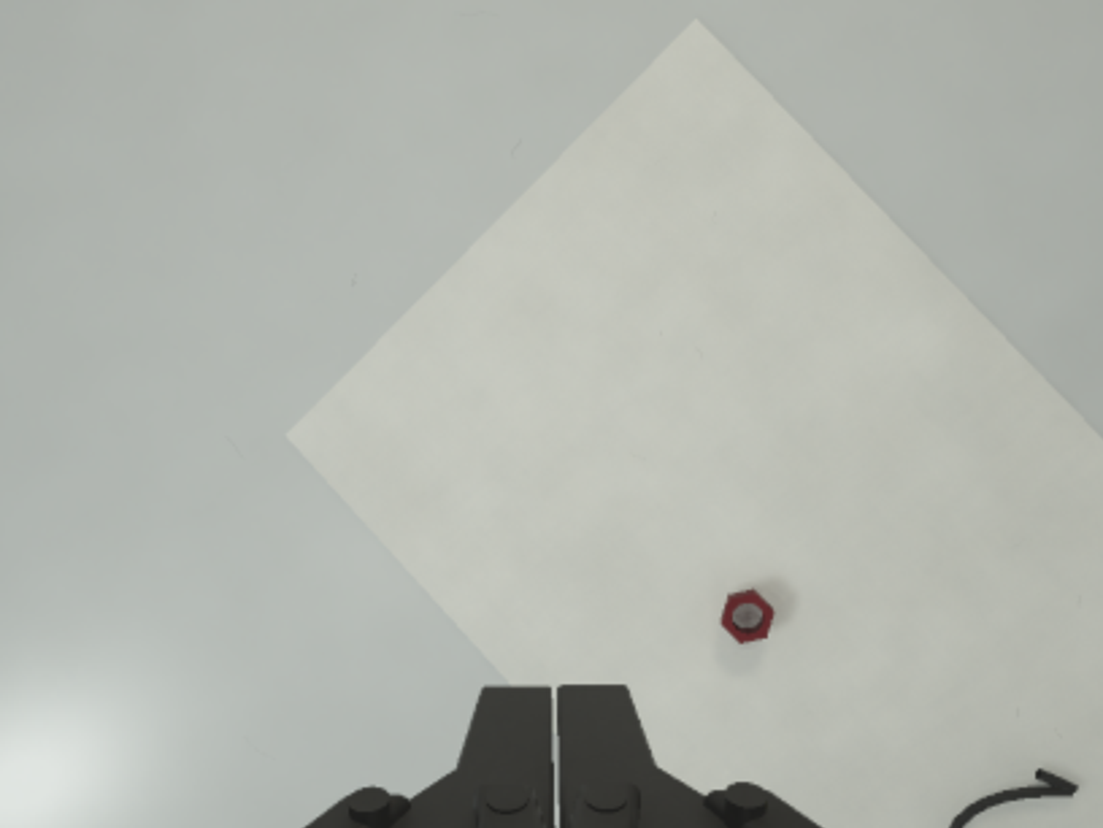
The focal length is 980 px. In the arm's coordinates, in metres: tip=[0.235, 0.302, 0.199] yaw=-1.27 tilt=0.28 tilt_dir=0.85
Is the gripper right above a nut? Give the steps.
Nut: at (747, 631)
Where the gripper would land: (649, 517)
Gap right in the picture ~ 0.040 m
Gap up in the picture ~ -0.047 m
Picture right, in the arm's axes = (cos(yaw), sin(yaw)) = (cos(-1.27), sin(-1.27)) = (0.296, -0.955)
Picture up, in the arm's axes = (-sin(yaw), cos(yaw)) = (0.955, 0.296)
Move = gap right * picture right + gap up * picture up = 0.040 * (0.296, -0.955) + (-0.047) * (0.955, 0.296) = (-0.033, -0.052) m
Goal = tip + move = (0.235, 0.302) + (-0.033, -0.052) = (0.202, 0.250) m
Length of the move = sqrt((-0.033)**2 + (-0.052)**2) = 0.062 m
Lined up (within 0.02 m)? 0.062 >= 0.02, so no
